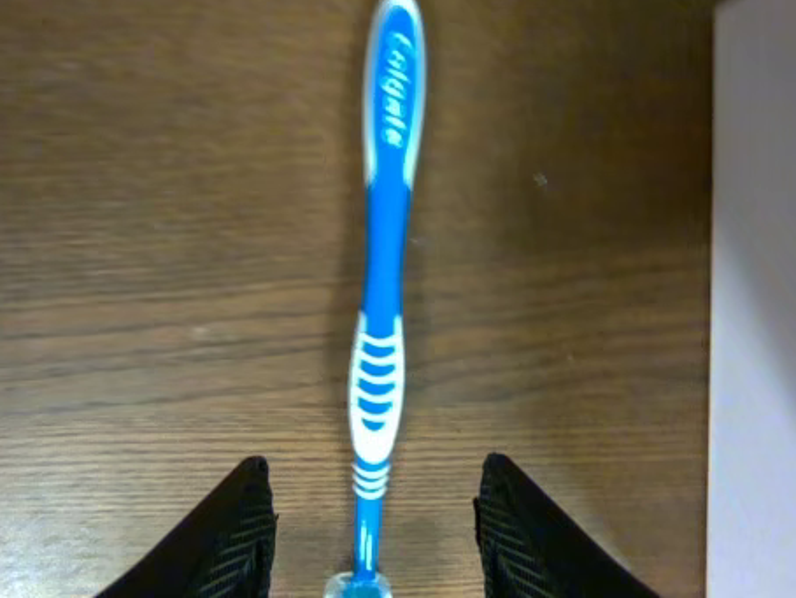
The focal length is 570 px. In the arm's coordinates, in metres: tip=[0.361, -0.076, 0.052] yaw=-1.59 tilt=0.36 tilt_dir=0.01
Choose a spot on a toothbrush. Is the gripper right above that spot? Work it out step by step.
Toothbrush: at (397, 44)
Going straight down, the gripper lands at: (378, 392)
Offset right in the picture ≈ 0.003 m
Offset up in the picture ≈ 0.087 m
Picture right, in the arm's axes = (cos(yaw), sin(yaw)) = (cos(-1.59), sin(-1.59)) = (-0.019, -1.000)
Picture up, in the arm's axes = (-sin(yaw), cos(yaw)) = (1.000, -0.019)
Move = offset right × picture right + offset up × picture up = 0.003 × (-0.019, -1.000) + 0.087 × (1.000, -0.019) = (0.087, -0.005) m
Goal = tip + move = (0.361, -0.076) + (0.087, -0.005) = (0.448, -0.081) m
Length of the move = √(0.087² + (-0.005)²) = 0.087 m
Lined up (within 0.02 m)? 0.087 ≥ 0.02, so no
